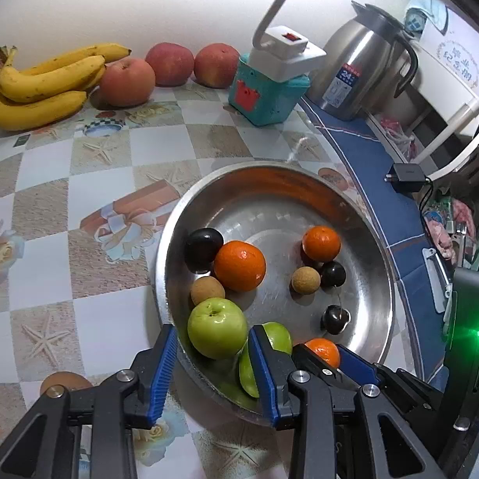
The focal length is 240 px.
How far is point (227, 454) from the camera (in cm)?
15.0
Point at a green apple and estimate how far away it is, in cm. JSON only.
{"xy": [217, 327], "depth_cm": 13.8}
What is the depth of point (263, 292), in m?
0.20
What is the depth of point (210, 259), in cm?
18.6
